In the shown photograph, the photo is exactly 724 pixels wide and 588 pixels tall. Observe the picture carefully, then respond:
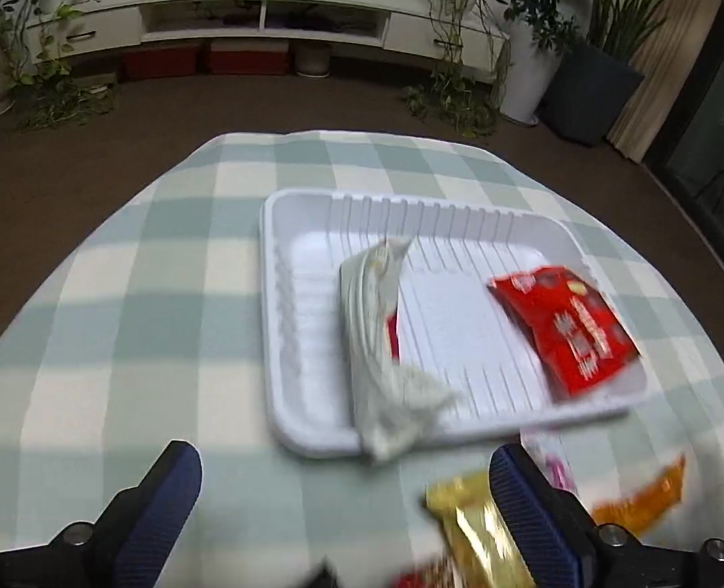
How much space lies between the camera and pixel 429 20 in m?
1.40

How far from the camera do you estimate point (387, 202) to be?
336 millimetres

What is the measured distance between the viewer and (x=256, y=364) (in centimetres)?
23.8

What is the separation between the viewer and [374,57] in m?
1.71

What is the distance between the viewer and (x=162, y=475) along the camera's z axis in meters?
0.08

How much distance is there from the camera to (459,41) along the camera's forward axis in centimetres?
146.4

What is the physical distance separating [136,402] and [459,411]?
0.19 m

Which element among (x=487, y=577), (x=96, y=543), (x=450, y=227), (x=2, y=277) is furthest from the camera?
(x=2, y=277)

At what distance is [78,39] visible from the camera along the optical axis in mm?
1096

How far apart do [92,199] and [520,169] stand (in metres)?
1.52

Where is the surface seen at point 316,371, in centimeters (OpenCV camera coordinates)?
(-2.7, 4.7, 24.7)

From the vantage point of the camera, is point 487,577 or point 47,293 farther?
point 47,293

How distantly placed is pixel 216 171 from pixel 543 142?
1887mm

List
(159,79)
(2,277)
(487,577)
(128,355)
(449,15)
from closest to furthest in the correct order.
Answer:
(487,577)
(128,355)
(2,277)
(449,15)
(159,79)

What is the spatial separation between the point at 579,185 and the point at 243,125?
4.574 ft

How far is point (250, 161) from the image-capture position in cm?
38.6

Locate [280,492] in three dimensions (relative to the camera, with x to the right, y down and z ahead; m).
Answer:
(-0.041, 0.099, 0.191)

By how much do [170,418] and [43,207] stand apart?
3.859 ft

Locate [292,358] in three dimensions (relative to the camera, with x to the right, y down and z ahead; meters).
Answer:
(-0.040, 0.037, 0.237)

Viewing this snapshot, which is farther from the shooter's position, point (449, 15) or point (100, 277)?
point (449, 15)

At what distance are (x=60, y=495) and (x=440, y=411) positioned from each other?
20.5 cm

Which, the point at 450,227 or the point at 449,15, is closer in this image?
the point at 450,227

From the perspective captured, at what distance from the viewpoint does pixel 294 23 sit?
59.44 inches
